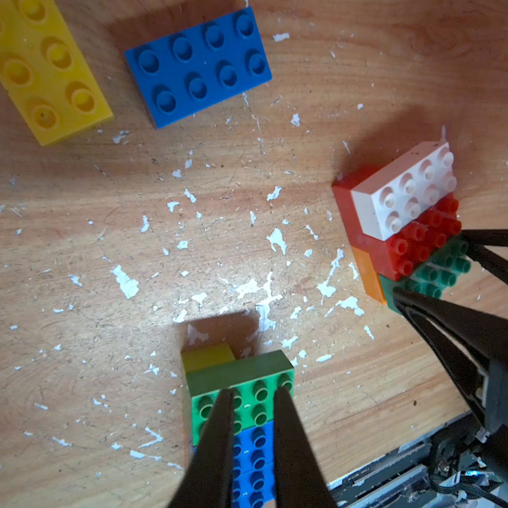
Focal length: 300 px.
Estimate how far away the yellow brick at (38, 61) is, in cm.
10.9
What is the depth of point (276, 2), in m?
0.16
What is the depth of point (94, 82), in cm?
12.5
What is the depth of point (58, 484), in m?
0.18
